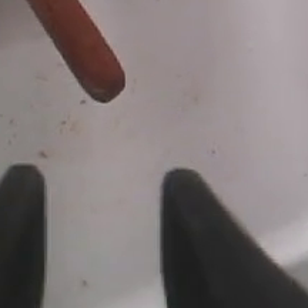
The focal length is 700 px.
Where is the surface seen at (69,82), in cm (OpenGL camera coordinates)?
(-3.9, 3.3, -32.4)

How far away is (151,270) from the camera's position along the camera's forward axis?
362 mm

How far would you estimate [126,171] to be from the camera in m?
0.346

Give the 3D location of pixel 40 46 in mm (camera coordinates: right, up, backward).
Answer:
(-52, 49, -315)

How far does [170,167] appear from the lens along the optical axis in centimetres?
35.8

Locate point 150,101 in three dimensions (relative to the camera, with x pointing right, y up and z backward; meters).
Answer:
(-0.002, 0.026, -0.347)

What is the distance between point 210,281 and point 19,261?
0.025 meters

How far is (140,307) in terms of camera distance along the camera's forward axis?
1.187 feet

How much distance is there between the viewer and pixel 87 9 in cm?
32.3

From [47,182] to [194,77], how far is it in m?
0.092

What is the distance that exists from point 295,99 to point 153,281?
0.125m

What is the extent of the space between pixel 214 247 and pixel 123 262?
0.864ft

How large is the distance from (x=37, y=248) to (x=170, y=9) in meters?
0.249

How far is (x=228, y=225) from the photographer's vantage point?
101mm

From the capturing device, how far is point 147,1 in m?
0.338

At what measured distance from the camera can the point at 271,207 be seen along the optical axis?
1.291 ft

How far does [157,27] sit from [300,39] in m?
0.089

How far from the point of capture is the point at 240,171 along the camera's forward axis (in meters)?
0.380
